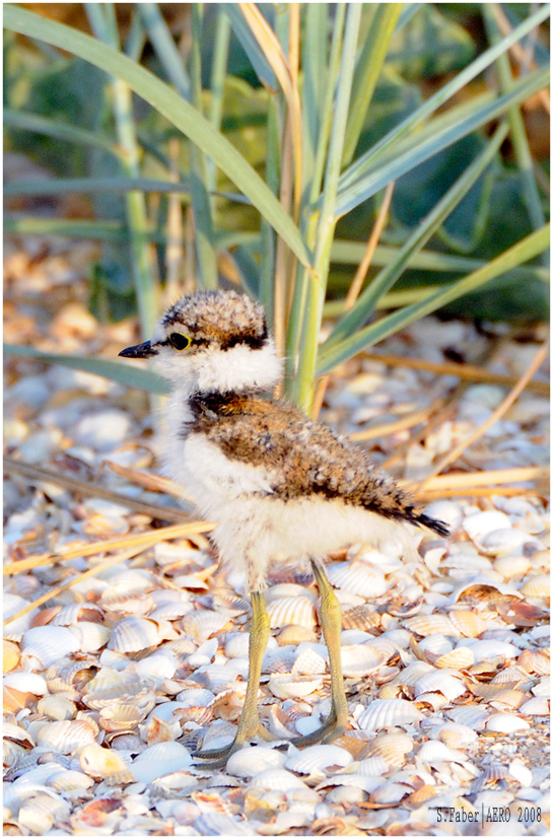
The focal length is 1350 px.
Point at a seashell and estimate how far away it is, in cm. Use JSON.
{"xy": [388, 714], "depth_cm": 24.4}
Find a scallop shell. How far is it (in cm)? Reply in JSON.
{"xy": [318, 759], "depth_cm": 23.0}
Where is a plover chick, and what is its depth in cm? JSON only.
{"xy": [266, 474], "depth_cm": 23.0}
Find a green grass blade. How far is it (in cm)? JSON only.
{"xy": [435, 299], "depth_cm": 30.1}
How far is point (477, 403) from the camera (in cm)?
37.3
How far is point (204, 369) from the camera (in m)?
0.243
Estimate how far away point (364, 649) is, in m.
0.262
